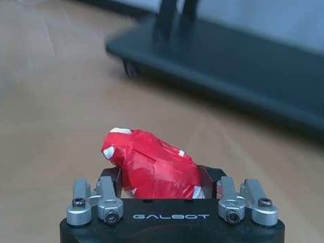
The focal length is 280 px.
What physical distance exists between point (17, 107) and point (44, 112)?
5.1cm

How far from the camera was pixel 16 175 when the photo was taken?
1.276 feet

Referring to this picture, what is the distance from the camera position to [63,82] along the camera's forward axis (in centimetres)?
60.0

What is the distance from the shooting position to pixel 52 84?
23.10 inches

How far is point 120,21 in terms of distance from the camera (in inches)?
38.75

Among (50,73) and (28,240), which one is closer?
(28,240)

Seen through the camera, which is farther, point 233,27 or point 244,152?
point 233,27

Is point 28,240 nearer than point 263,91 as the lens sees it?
Yes

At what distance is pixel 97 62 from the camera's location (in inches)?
27.83

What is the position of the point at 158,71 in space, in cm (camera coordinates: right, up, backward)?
(-0.7, 10.6, -58.4)

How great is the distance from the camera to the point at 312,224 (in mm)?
427

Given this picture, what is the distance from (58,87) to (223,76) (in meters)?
0.351

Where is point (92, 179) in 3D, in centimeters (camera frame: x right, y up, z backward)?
(-10.3, -8.6, -40.9)

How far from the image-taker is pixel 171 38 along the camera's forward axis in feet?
2.265

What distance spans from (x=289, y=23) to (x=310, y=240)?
67.8 centimetres

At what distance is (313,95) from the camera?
588mm

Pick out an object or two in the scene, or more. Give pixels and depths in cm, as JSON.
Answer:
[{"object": "floor", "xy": [17, 123], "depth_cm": 47.1}]

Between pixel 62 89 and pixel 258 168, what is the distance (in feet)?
1.374
